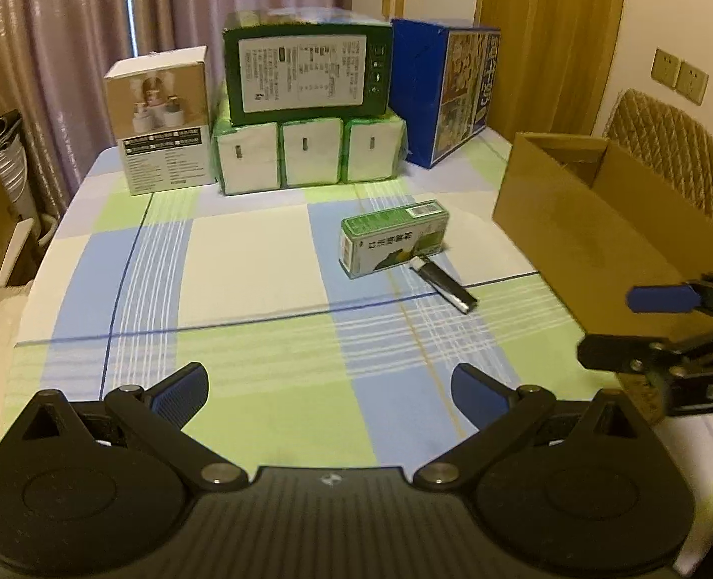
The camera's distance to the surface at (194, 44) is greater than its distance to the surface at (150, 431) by 1.000 meters.
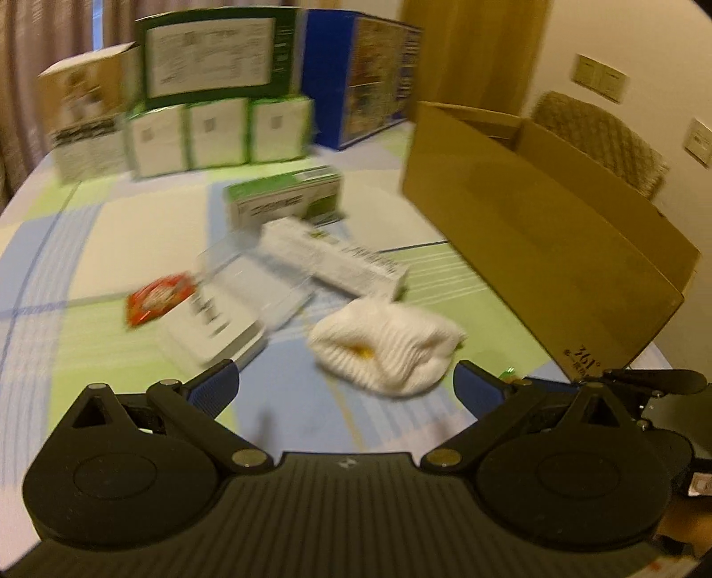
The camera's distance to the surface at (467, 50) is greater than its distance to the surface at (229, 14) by 0.370 meters.
